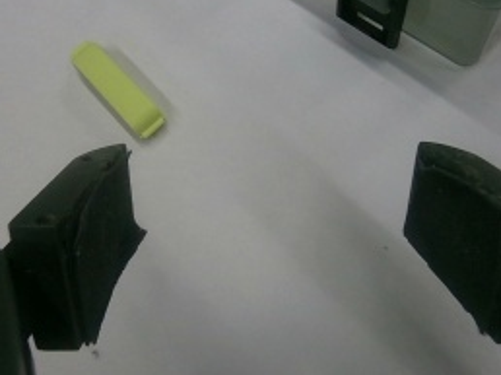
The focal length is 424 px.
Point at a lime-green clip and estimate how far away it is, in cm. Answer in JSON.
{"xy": [119, 90], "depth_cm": 17.1}
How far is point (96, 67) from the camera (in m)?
0.179
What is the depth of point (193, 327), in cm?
13.9
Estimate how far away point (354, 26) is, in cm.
16.0
